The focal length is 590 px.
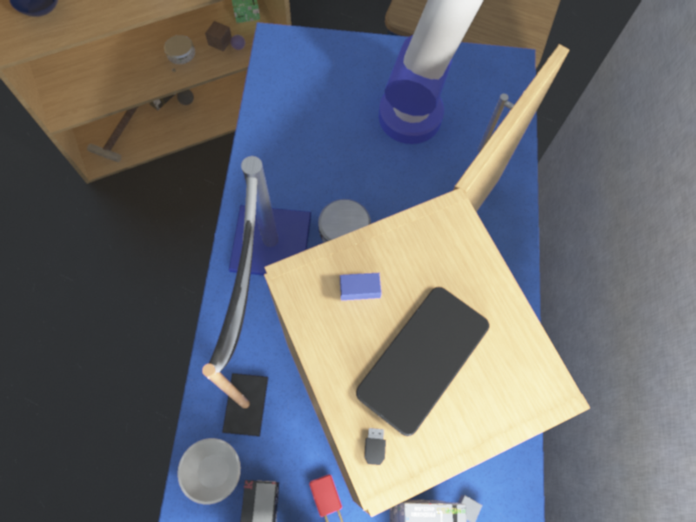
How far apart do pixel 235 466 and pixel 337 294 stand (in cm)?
38.1

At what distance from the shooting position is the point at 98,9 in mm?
1465

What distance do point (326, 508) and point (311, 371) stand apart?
13.14 inches

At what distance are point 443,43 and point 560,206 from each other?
624mm

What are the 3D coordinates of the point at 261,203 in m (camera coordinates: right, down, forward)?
(-0.119, -0.079, 0.804)

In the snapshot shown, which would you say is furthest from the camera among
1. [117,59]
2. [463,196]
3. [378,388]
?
[117,59]

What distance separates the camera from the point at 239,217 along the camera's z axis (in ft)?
3.179

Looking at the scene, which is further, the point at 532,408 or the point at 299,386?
the point at 299,386

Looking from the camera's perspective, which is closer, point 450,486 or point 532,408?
point 532,408

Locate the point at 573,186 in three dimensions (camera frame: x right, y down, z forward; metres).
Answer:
(0.480, -0.158, 1.247)

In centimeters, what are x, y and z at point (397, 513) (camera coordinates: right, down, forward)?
(6.1, 31.5, 73.0)

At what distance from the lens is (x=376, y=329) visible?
1.908 feet

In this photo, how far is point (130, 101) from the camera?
1.699 m

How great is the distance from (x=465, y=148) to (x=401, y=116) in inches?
5.10

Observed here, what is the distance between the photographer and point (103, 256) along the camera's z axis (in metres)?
1.835

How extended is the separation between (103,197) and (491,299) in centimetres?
163.5

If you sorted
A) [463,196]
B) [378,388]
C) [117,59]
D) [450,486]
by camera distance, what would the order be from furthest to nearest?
[117,59]
[450,486]
[463,196]
[378,388]

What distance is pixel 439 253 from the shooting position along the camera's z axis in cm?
61.2

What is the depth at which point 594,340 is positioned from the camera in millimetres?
1063

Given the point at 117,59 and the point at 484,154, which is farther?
the point at 117,59

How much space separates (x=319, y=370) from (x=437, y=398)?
0.376 ft

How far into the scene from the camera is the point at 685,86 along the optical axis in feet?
2.762

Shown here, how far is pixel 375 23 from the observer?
219.0cm
